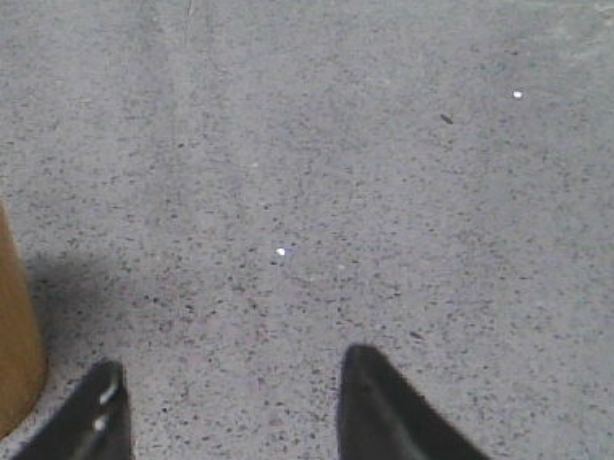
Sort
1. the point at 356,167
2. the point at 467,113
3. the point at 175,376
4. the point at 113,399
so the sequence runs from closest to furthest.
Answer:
the point at 113,399
the point at 175,376
the point at 356,167
the point at 467,113

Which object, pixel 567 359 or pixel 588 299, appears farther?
pixel 588 299

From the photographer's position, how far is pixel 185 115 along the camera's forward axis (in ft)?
1.62

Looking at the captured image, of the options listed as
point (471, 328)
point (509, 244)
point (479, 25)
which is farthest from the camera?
point (479, 25)

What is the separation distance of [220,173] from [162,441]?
17.5 cm

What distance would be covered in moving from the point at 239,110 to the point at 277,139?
3.9 centimetres

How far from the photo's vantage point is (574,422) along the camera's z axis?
1.115 feet

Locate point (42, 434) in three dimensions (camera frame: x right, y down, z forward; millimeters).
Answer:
(-30, 23, 88)

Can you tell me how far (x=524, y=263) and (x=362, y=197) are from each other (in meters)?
0.09

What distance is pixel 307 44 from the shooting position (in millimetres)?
561

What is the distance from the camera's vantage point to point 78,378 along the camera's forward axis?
34.4 centimetres

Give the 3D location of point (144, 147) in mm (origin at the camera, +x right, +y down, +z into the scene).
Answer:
(-97, -49, 469)

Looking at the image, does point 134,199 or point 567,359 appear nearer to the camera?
point 567,359

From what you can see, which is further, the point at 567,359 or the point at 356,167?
the point at 356,167

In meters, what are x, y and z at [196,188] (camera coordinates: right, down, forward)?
(-0.062, -0.024, 0.443)

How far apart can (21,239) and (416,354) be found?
20.9cm

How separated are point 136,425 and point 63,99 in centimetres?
25.8

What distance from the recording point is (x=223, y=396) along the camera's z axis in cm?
34.1

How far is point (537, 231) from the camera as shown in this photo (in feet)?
1.39

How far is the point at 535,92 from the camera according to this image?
1.698ft

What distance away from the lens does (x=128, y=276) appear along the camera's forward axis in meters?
0.39

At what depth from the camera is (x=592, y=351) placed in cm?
36.7
